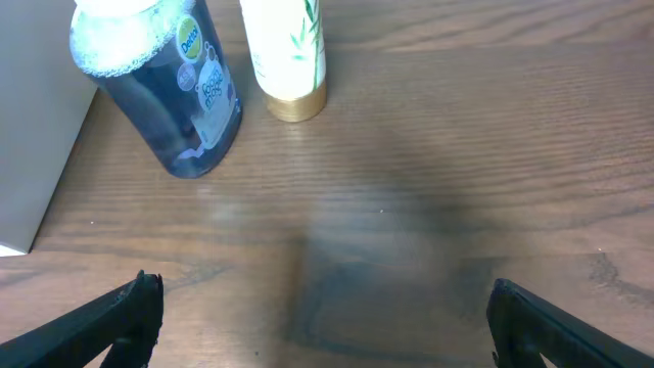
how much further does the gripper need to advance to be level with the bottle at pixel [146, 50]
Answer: 9.0 cm
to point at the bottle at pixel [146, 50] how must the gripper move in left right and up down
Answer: left by 8.2 cm; up by 6.4 cm
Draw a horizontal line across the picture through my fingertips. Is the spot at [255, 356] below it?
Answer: yes
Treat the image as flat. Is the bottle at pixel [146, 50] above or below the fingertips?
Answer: above
